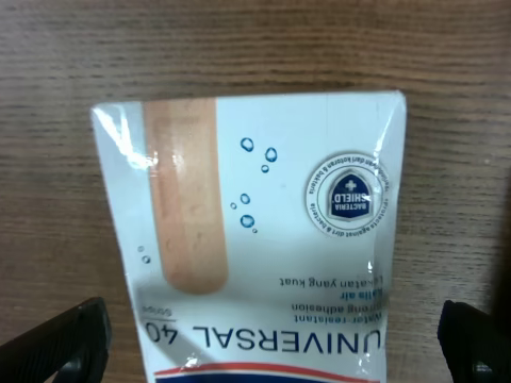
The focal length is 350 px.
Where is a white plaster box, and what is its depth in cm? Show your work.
Pixel: (264, 213)
Edges: (117, 237), (393, 237)
Span in the image = 393 − 117 = 276 px
Actual span ≈ 7.7 cm
Depth = focal length × actual span / span in the image = 350 × 7.7 / 276 = 9.8 cm
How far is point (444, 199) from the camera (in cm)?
12.8
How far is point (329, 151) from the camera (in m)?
0.09
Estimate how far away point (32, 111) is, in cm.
13.0
